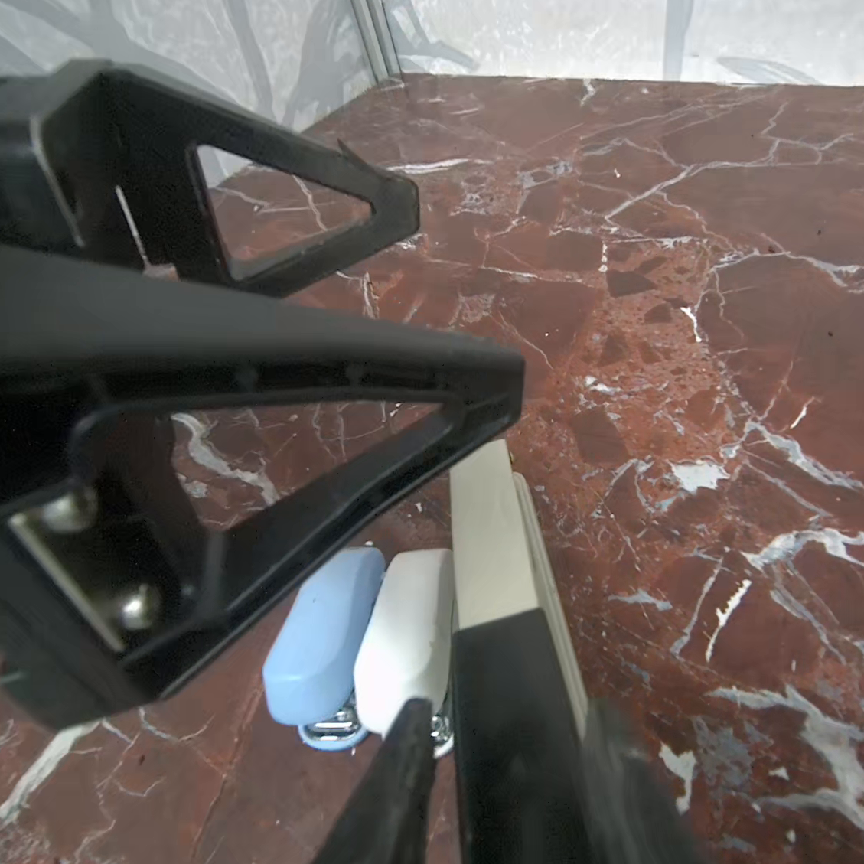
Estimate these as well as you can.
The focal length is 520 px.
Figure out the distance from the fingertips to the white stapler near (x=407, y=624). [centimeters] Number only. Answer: 7
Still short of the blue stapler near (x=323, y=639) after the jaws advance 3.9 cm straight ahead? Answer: Yes.
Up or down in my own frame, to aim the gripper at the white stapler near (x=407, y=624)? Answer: down
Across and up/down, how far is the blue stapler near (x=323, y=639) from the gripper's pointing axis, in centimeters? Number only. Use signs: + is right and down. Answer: -5, 4
